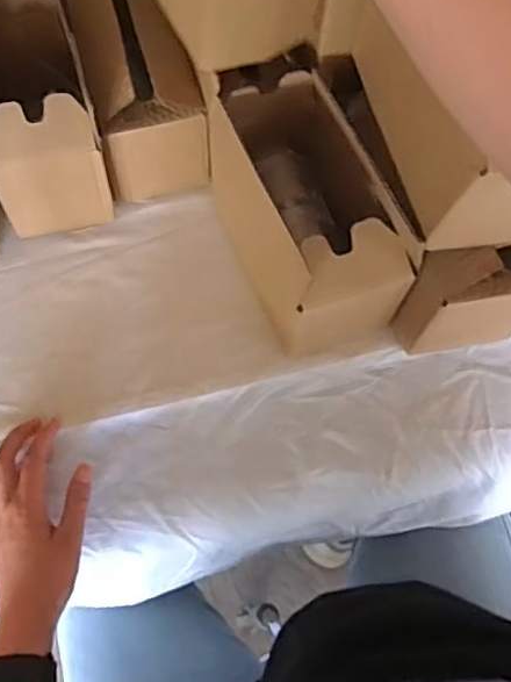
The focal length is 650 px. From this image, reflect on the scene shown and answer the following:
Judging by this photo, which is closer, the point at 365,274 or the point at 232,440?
the point at 365,274

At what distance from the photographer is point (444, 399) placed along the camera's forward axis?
0.595 metres

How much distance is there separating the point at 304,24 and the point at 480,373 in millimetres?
332

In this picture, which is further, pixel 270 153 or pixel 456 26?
pixel 270 153

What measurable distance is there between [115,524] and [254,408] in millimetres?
147

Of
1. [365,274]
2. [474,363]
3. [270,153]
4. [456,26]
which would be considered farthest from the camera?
[474,363]

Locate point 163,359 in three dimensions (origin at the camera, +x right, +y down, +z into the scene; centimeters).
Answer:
(-8.3, 1.5, 57.4)

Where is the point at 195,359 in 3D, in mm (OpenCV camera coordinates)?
(-55, 14, 580)

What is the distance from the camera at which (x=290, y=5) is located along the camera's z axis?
0.420 m

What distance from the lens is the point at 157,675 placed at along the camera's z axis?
602 mm

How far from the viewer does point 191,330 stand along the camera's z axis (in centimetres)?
58.6

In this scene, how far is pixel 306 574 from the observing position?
1.128 m

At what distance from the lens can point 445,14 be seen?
0.238 meters

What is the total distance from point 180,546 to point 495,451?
27.3 centimetres

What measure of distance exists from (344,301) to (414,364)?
0.122 m

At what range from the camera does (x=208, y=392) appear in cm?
57.5

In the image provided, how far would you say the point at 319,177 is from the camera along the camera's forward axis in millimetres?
586

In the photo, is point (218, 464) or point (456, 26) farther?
point (218, 464)

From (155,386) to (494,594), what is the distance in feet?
1.149

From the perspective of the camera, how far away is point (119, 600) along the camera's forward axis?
2.050 feet

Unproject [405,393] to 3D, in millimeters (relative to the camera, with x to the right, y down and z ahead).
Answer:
(125, 41, 590)

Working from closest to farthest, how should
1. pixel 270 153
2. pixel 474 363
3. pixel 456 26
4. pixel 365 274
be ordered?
pixel 456 26
pixel 365 274
pixel 270 153
pixel 474 363

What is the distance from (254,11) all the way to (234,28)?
1.9 centimetres
